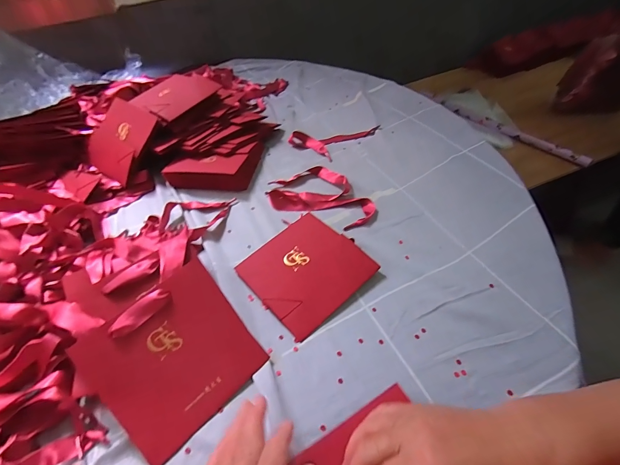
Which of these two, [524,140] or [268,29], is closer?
[524,140]

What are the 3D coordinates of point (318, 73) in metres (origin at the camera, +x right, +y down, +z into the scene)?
(0.024, -0.469, 0.925)

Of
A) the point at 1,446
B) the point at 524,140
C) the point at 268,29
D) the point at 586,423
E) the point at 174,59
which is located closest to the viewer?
the point at 586,423

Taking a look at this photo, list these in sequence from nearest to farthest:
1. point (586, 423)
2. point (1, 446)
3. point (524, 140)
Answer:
point (586, 423) < point (1, 446) < point (524, 140)

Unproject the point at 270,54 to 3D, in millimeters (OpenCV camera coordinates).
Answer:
(-193, -861, 1525)

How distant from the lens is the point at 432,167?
558 mm

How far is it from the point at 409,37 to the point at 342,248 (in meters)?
1.464

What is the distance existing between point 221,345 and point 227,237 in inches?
7.32

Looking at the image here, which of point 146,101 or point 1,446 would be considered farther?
point 146,101

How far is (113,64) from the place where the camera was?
40.80 inches

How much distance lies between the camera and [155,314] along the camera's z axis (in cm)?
32.4

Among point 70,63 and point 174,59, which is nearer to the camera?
point 70,63

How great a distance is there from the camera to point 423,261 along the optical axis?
423 mm

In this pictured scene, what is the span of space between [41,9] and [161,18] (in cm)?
59.1

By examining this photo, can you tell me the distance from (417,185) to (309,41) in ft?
4.397

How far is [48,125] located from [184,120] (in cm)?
27.5

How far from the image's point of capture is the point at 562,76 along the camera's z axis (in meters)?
1.284

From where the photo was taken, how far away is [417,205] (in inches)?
19.80

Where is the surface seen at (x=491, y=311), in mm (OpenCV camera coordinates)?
(211, 92, 366)

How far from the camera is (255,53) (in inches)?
58.17

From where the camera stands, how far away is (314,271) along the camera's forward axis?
1.340 feet

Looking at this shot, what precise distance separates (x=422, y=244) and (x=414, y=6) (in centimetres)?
142.2

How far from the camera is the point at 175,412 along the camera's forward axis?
30.1 centimetres
